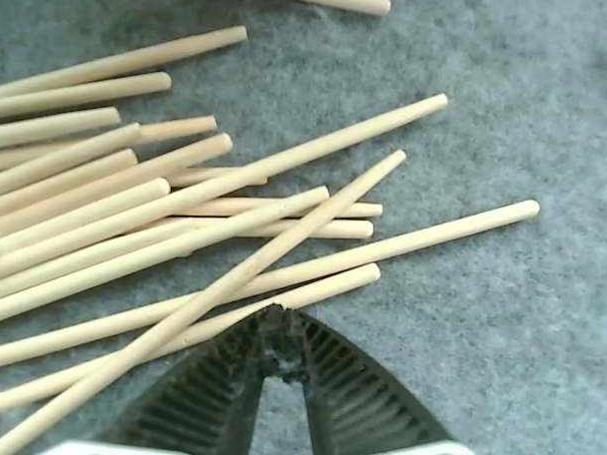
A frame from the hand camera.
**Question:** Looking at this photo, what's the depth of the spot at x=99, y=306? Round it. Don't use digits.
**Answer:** Thirteen centimetres

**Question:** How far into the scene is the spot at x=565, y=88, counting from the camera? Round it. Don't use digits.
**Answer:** Sixteen centimetres

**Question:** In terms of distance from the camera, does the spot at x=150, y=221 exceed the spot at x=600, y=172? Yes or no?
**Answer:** No

